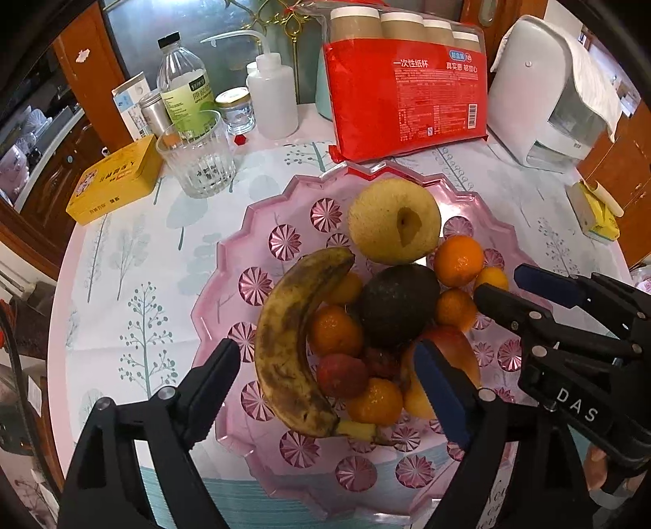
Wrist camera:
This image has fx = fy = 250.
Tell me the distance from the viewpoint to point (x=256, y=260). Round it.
I'd say 0.19 m.
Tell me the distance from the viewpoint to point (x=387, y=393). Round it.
I'd say 0.15 m.
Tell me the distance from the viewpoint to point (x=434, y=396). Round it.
I'd say 0.08 m.
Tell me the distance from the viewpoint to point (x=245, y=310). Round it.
I'd say 0.17 m.
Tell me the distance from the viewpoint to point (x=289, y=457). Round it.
I'd say 0.13 m.
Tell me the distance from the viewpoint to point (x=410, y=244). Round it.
I'd say 0.17 m.
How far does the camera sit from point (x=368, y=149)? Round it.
I'd estimate 0.26 m.
